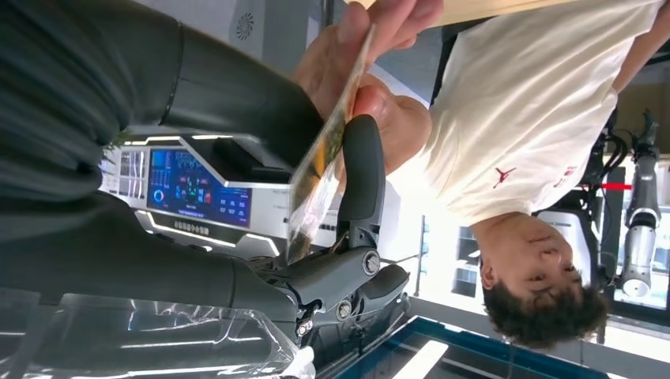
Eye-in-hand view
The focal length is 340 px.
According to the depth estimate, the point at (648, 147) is 1.41 metres from the camera.
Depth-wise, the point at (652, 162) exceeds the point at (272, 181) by 0.33 metres.
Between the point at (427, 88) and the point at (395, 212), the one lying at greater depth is the point at (395, 212).
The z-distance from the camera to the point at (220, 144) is 1.12 metres.
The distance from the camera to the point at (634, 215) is 1.37 metres.
